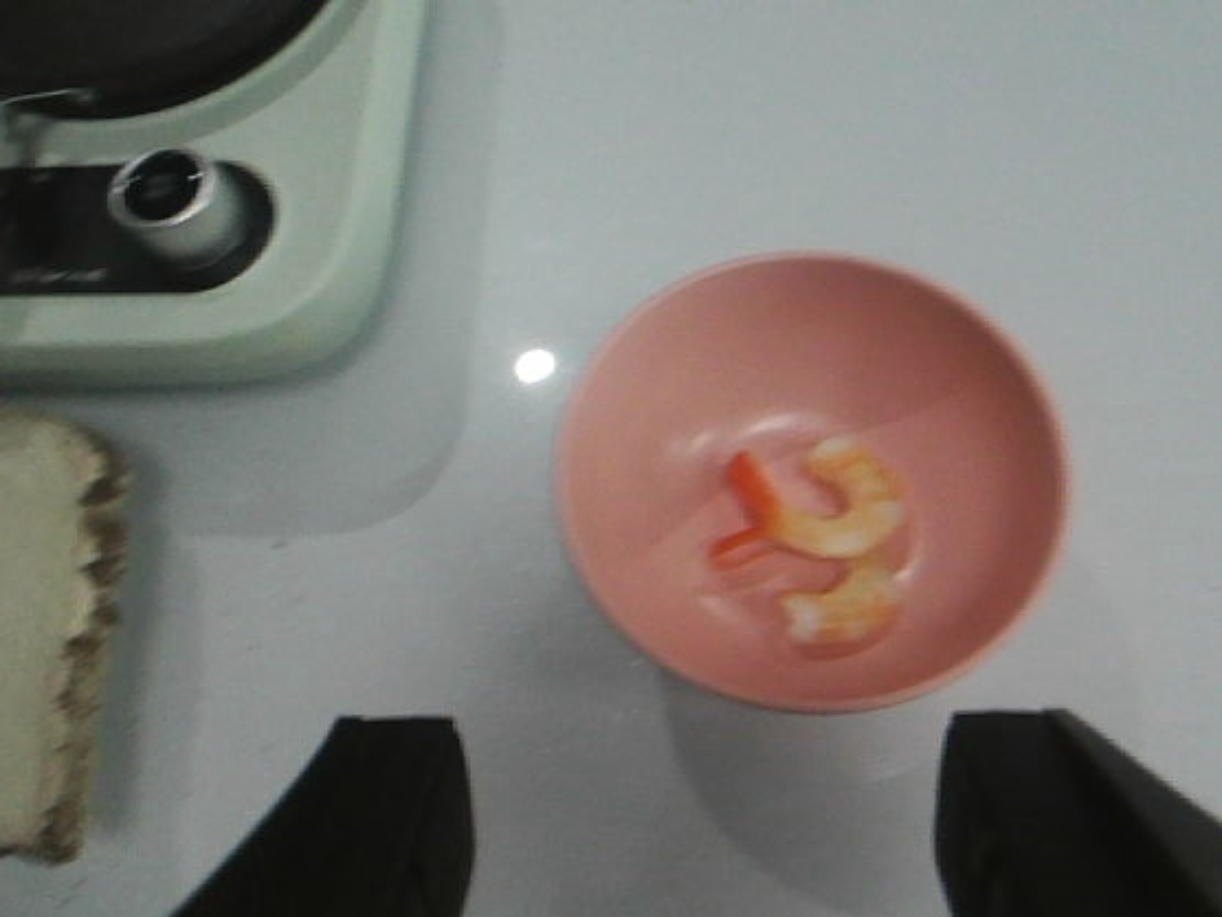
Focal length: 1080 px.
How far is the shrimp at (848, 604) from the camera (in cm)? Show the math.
True size ~ 3.5 cm
Edges: (789, 634), (895, 581)
Size in pixels = sqrt((895 - 789)**2 + (634 - 581)**2) = 119 px
Distance = focal length * true size / size in pixels = 1080 * 3.5 / 119 = 31.8 cm
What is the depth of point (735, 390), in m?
0.34
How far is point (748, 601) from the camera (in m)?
0.33
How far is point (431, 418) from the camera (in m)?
0.37
